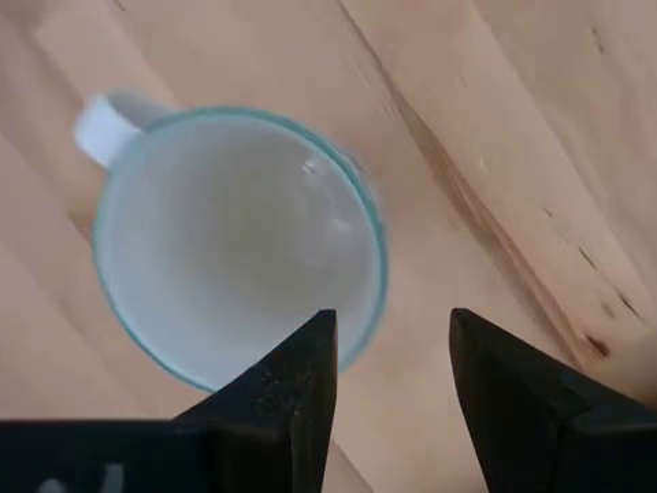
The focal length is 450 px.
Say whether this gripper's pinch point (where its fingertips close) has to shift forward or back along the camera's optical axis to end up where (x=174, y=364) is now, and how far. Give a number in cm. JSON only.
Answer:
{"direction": "forward", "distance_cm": 3.0}

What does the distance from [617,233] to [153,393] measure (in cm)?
27.5

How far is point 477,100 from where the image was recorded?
0.205m

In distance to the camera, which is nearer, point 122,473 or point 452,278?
point 122,473

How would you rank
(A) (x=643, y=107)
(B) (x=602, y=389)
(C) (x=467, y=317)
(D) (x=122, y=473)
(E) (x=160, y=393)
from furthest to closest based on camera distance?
(E) (x=160, y=393) → (A) (x=643, y=107) → (C) (x=467, y=317) → (B) (x=602, y=389) → (D) (x=122, y=473)

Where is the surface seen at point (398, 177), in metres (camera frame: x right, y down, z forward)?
(0.035, -0.034, 0.221)

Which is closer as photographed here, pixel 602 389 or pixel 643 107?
pixel 602 389

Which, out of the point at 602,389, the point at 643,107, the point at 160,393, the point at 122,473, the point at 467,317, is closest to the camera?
the point at 122,473

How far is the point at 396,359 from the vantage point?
0.802ft

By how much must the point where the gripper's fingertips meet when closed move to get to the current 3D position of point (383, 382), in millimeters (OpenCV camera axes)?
(14, 58, 141)

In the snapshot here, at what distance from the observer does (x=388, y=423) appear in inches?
10.04

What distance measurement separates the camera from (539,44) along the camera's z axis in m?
0.195

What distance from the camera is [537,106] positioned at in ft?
0.660

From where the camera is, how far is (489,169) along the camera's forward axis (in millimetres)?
212

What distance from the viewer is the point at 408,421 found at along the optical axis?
0.252m

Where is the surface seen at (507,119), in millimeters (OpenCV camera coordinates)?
(84, -60, 205)

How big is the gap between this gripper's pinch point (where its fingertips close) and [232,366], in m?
0.063

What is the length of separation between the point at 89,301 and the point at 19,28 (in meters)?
0.149

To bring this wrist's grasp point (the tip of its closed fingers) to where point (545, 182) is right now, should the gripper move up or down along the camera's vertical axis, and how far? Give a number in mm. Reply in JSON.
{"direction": "up", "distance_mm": 50}

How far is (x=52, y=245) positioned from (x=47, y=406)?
10.9 centimetres

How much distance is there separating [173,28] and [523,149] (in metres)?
0.180

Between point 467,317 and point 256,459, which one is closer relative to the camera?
point 256,459

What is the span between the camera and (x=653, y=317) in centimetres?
21.4

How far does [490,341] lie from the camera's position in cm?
8.4

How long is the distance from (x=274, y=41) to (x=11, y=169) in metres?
0.165

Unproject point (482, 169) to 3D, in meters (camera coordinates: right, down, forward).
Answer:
(0.075, -0.038, 0.212)

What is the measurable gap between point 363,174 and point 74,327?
198 millimetres
